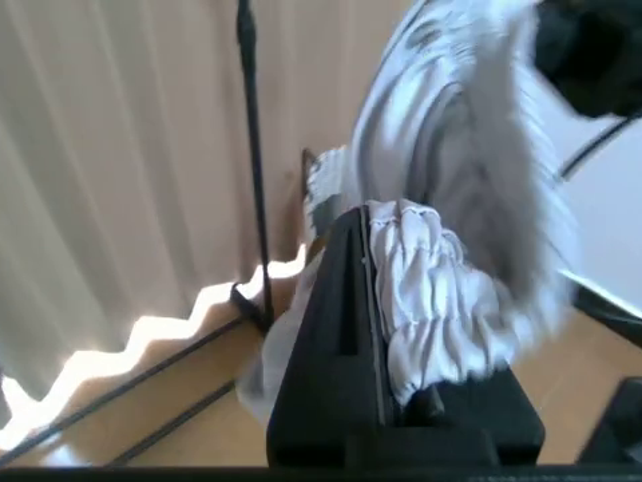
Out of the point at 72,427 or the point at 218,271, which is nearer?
the point at 72,427

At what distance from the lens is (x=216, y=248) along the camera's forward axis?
1227 mm

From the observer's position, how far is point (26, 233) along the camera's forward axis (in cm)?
86.5

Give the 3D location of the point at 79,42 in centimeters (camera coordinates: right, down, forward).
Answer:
(-40.4, -33.4, 76.0)

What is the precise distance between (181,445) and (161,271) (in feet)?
1.336

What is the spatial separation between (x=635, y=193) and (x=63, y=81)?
132.9 cm

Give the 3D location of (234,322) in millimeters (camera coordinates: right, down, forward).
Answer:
(-242, 231, 1272)

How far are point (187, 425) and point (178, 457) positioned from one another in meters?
0.074

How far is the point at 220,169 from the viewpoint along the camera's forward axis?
1.083m

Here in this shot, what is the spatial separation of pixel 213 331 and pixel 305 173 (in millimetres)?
536

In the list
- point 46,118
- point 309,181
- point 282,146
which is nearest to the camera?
point 46,118

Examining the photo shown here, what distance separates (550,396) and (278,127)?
0.989 m

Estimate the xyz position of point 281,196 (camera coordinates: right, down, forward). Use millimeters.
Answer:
(-107, -127, 1252)

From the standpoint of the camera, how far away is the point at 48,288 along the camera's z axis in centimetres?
96.1

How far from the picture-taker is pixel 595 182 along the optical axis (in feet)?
3.875

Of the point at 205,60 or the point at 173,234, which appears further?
the point at 173,234

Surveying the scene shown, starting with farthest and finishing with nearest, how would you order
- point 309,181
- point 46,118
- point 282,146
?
point 282,146 > point 309,181 > point 46,118

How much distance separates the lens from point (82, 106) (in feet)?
2.707

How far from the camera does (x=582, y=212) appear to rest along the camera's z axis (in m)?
1.248

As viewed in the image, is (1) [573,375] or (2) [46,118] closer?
(2) [46,118]

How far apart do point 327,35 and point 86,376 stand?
1.032 metres

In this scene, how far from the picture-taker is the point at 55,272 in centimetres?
94.1

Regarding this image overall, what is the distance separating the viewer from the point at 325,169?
3.709 feet
